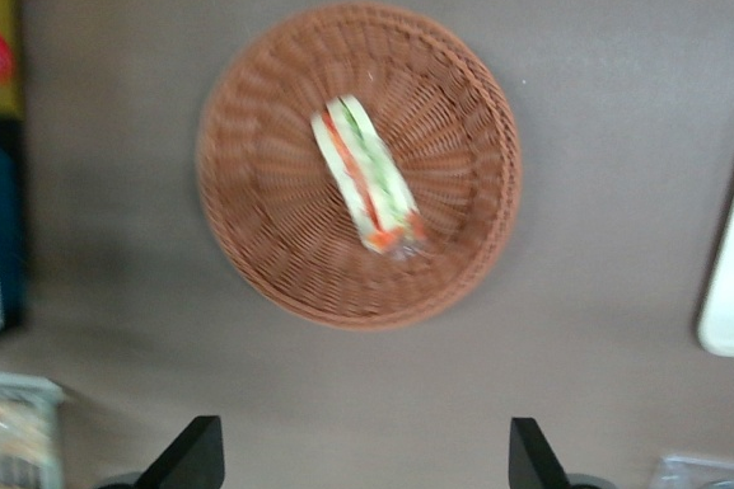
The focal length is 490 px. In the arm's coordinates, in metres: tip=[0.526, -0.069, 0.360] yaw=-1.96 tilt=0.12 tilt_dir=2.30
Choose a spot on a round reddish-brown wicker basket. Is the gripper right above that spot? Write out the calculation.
Round reddish-brown wicker basket: pixel (435, 104)
Spot straight below the gripper: (406, 240)
Offset right in the image ≈ 0.026 m
Offset up in the image ≈ 0.116 m
Image right, in the arm's axes = (cos(yaw), sin(yaw)) = (cos(-1.96), sin(-1.96)) = (-0.379, -0.925)
Image up, in the arm's axes = (-sin(yaw), cos(yaw)) = (0.925, -0.379)
Move = offset right · image right + offset up · image up = 0.026 · (-0.379, -0.925) + 0.116 · (0.925, -0.379) = (0.097, -0.068) m
New position = tip + move = (0.526, -0.069) + (0.097, -0.068) = (0.623, -0.137) m
Length of the move = √(0.097² + (-0.068)²) = 0.118 m
Lined up (within 0.02 m)? 0.118 ≥ 0.02, so no
